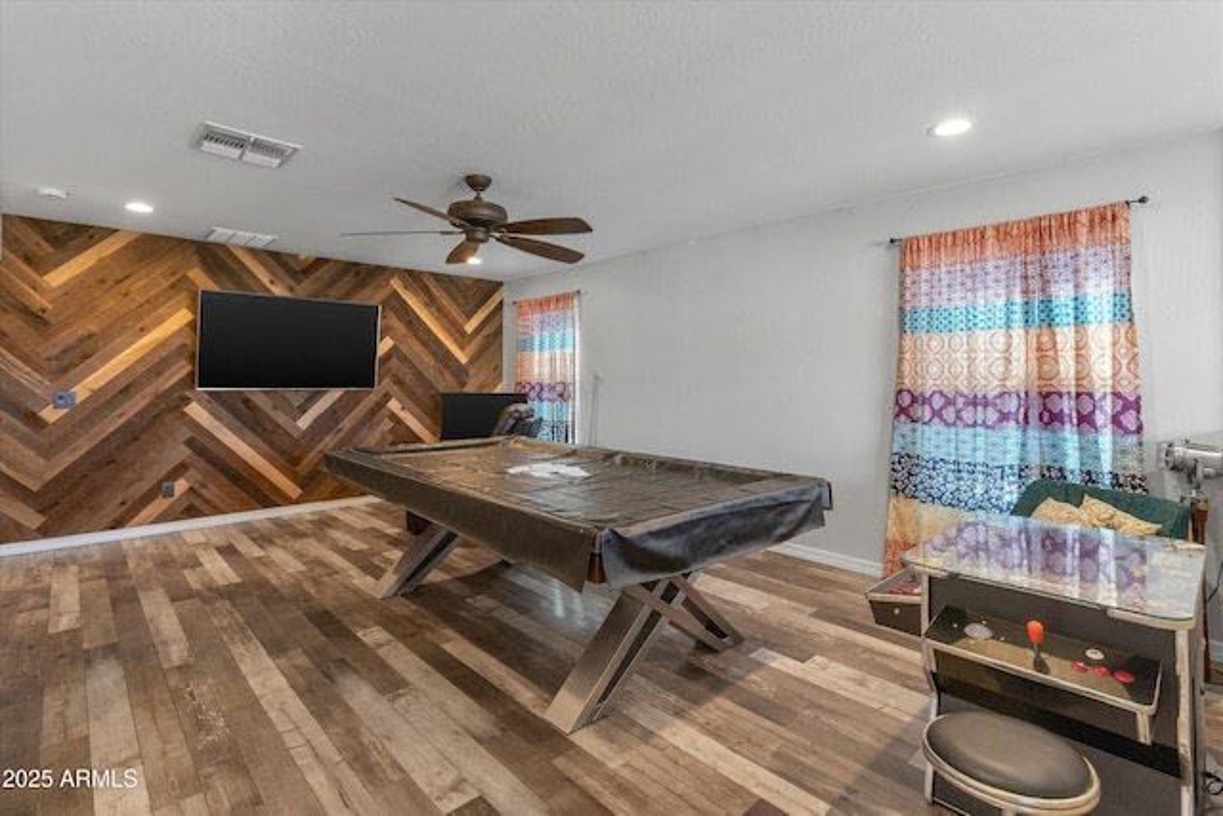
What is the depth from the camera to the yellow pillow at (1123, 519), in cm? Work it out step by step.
Edge pixels: (1080, 503), (1156, 535)
Actual span across the view ≈ 35.0 cm
Span in the image = √((1156 - 1080)² + (535 - 503)²) = 82 px
Focal length ≈ 550 px
Depth = focal length · actual span / span in the image = 550 · 35.0 / 82 = 234.8 cm
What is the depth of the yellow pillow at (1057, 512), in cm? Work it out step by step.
Edge pixels: (1032, 512), (1084, 520)
Actual span across the view ≈ 23.2 cm
Span in the image = √((1084 - 1032)² + (520 - 512)²) = 53 px
Depth = focal length · actual span / span in the image = 550 · 23.2 / 53 = 240.8 cm
